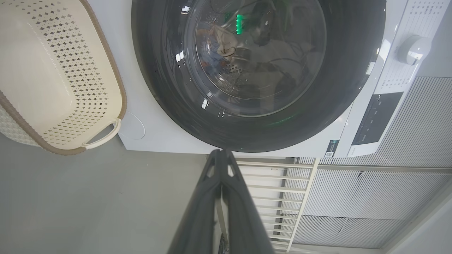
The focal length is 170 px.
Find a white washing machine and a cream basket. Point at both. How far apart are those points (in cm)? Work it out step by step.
White washing machine: at (334, 69), depth ≈ 33.8 cm
Cream basket: at (63, 101), depth ≈ 40.0 cm
Gap in the image plane ≈ 61.3 cm
Depth gap = 40.0 − 33.8 = 6.2 cm
Distance = √(gap in the image plane² + depth gap²) = √(61.3² + 6.2²) = 61.6 cm
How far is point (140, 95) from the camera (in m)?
0.451
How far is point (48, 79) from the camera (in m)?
0.366
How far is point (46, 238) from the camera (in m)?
0.342
